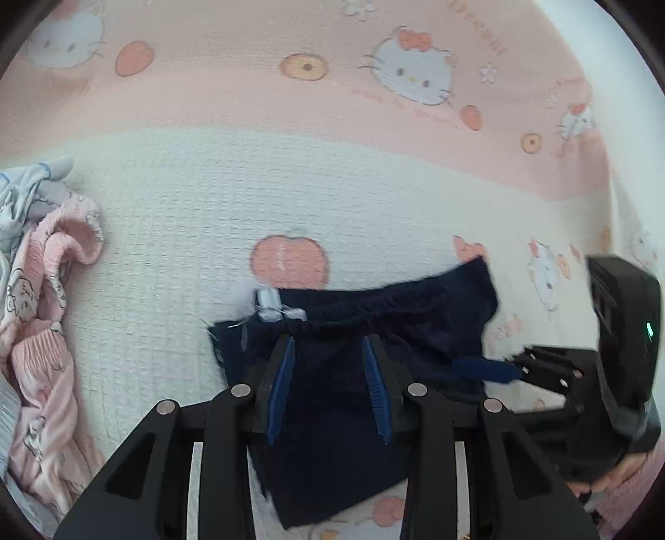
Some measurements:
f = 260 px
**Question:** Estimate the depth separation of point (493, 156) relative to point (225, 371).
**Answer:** 0.26 m

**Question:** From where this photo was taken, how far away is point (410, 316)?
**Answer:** 0.18 m

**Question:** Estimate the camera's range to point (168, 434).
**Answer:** 0.05 m

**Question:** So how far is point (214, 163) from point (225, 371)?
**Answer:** 0.17 m

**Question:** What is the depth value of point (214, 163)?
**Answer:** 0.19 m

